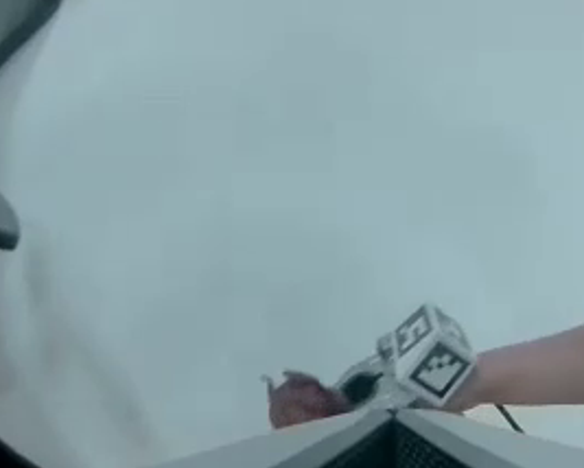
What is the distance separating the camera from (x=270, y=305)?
0.515 meters

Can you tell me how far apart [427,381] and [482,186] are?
15.05 inches

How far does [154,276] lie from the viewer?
523 millimetres

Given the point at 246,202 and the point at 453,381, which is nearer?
the point at 453,381

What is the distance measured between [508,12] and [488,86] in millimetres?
206

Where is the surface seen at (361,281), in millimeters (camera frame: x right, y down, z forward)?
(107, 74, 508)

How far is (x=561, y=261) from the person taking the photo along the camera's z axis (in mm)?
497

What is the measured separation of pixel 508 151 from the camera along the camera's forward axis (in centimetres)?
51.2

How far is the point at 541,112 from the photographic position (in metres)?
0.514

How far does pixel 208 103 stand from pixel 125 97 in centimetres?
13.9

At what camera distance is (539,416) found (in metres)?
0.486

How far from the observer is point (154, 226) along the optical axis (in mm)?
521

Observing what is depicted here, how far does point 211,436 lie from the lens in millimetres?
516

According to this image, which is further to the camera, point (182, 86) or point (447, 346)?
point (182, 86)

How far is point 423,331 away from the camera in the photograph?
1.014 ft

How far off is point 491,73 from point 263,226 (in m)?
0.505

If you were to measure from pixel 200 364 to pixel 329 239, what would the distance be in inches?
11.14

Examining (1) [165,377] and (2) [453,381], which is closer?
(2) [453,381]

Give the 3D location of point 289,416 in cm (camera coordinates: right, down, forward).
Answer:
(-1.1, 19.0, 32.7)

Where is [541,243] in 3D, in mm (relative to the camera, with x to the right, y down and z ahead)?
(461, 13, 500)

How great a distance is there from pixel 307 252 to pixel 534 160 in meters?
0.465
